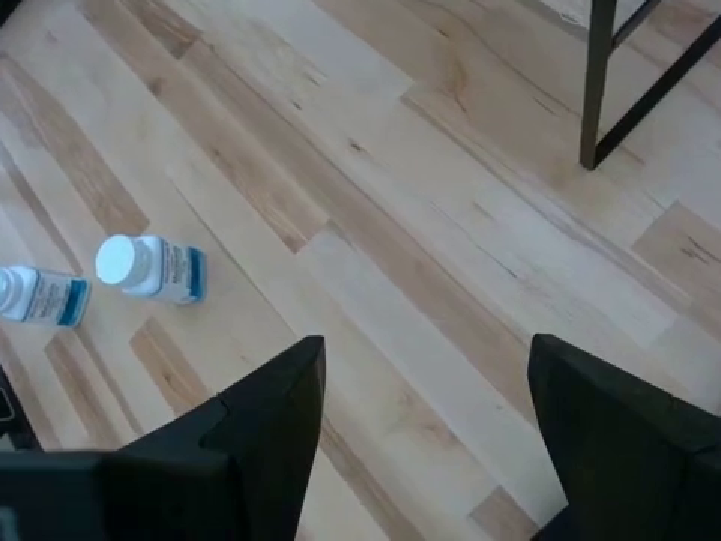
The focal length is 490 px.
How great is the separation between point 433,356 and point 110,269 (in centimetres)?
25.6

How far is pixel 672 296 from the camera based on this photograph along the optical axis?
302mm

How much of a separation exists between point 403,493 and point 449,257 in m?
0.175

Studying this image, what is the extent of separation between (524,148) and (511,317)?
0.128 metres

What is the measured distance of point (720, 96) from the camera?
313mm

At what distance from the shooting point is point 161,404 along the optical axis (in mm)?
443

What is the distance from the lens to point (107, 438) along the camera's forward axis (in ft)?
1.506

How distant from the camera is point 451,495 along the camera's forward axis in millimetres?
332

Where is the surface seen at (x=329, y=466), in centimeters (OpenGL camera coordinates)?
(-2.3, -15.0, -37.1)

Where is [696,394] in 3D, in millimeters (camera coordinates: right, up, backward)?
(209, -77, -287)

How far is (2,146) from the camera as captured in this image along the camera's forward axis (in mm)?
610

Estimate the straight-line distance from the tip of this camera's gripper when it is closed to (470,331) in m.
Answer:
0.250

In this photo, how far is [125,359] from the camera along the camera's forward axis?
0.468m

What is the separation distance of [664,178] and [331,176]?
253 mm

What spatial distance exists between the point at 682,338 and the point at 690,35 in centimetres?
21.3

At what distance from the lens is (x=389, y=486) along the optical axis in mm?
350

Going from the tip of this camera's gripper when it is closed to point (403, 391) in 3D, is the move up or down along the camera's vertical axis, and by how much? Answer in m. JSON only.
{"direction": "down", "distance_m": 0.070}

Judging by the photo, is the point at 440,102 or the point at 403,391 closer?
the point at 403,391

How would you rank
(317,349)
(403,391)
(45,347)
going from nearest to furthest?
(317,349), (403,391), (45,347)

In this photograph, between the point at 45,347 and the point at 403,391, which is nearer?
the point at 403,391

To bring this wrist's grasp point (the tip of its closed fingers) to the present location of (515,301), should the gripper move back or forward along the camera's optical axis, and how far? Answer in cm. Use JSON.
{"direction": "forward", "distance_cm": 23.2}

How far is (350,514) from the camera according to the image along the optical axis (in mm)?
358

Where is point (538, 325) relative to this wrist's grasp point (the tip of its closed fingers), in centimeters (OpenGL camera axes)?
(10.8, -1.8, -22.3)

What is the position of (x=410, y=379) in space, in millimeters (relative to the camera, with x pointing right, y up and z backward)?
(38, -81, -359)

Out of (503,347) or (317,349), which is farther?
(503,347)

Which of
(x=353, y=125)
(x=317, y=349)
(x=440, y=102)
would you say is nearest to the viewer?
(x=317, y=349)

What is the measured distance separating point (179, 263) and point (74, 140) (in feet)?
0.849
